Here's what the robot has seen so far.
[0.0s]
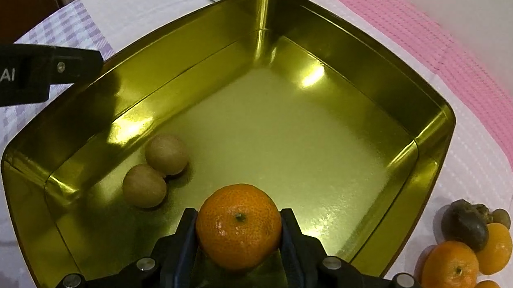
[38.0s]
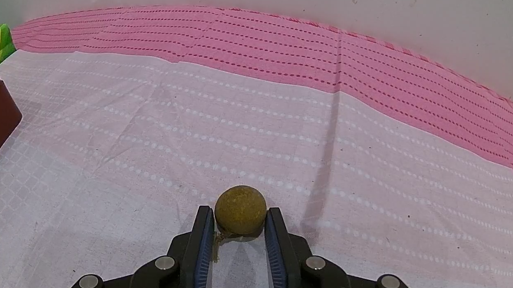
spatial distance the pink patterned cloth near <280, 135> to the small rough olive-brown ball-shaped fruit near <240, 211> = 71 millimetres
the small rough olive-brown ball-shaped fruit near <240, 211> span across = 24 millimetres
